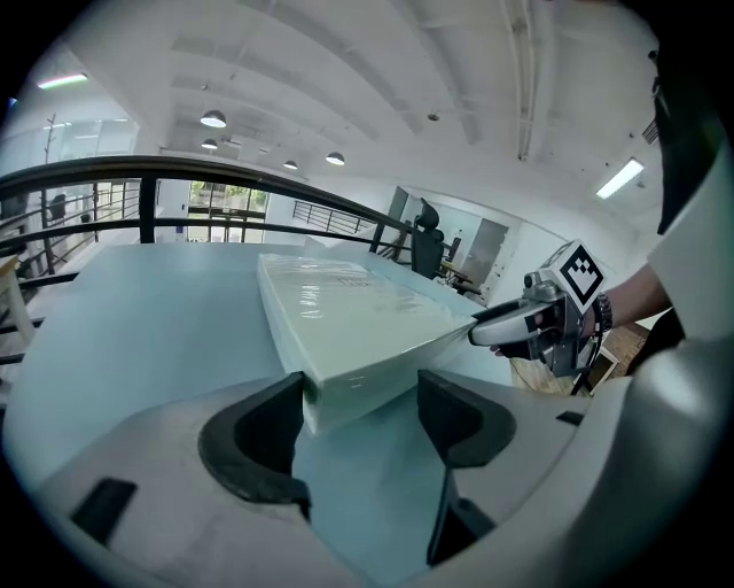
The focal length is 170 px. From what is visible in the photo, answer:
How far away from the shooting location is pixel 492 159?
290.2 cm

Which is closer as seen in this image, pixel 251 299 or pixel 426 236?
pixel 251 299

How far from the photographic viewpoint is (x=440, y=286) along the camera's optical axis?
0.87 m

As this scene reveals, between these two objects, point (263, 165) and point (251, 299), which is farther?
point (263, 165)

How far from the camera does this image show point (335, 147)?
17.979ft

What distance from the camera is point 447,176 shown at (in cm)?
364.5

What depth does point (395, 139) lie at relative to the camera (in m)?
4.27

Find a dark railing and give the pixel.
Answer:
(172,172)

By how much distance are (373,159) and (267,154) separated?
398.5 cm

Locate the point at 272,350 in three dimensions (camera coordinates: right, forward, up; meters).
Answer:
(-0.118, 0.201, -0.079)

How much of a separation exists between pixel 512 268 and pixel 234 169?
488.8 cm

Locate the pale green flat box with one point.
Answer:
[344,317]

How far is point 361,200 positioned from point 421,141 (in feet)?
8.63

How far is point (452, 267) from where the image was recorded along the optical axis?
216.1 cm

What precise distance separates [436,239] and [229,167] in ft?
6.40

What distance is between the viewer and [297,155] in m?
5.87

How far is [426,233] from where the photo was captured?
46.44 inches

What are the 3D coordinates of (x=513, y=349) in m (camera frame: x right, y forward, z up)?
(0.207, 0.189, -0.083)

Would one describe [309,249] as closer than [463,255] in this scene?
Yes
